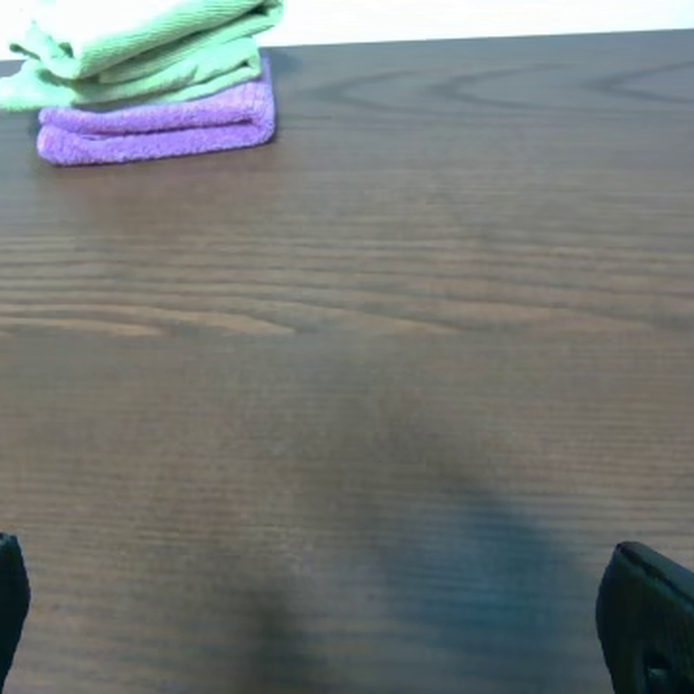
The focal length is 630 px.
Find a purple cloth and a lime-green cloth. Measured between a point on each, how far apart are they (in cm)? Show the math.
Purple cloth: at (222, 122), depth ≈ 40.4 cm
Lime-green cloth: at (85, 45), depth ≈ 35.8 cm
Offset in the image plane ≈ 7.8 cm
Depth offset = 40.4 - 35.8 = 4.6 cm
Straight-line distance = sqrt(offset in the image plane^2 + depth offset^2) = sqrt(7.8^2 + 4.6^2) = 9.1 cm
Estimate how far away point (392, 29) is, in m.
0.532
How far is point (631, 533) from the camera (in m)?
0.208
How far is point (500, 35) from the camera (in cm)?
52.5
